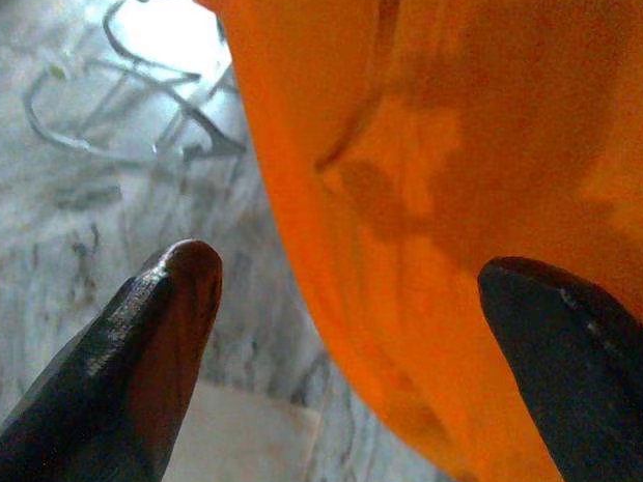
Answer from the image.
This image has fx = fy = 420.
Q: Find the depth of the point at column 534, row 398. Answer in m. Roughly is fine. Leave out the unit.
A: 0.08
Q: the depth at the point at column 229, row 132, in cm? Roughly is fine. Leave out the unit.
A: 111
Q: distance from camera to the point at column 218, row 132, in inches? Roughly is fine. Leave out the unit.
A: 38
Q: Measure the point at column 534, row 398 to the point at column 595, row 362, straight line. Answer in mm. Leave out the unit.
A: 21
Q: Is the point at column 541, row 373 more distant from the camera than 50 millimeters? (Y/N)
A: Y.
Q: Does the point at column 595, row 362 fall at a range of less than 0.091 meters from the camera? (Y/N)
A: Y.
